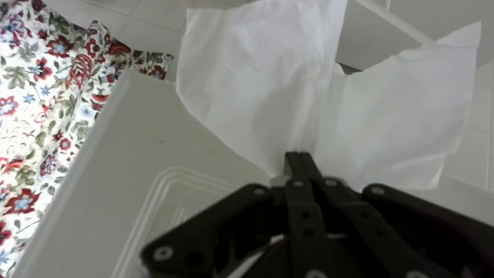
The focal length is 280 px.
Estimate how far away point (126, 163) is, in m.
0.195
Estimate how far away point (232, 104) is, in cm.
16.8
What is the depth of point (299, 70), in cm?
16.3
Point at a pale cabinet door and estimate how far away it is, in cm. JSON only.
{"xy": [134, 150], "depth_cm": 19.8}
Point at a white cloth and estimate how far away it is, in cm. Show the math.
Position in the image: (262, 70)
Edge pixels: (177, 66), (467, 115)
Span in pixels = √((467 - 177)² + (115 - 66)²) = 294 px
True span ≈ 17.1 cm
Distance from the camera = focal length × true span / span in pixels = 280 × 17.1 / 294 = 16.3 cm
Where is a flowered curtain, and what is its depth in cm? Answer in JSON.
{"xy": [58, 97], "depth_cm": 49.6}
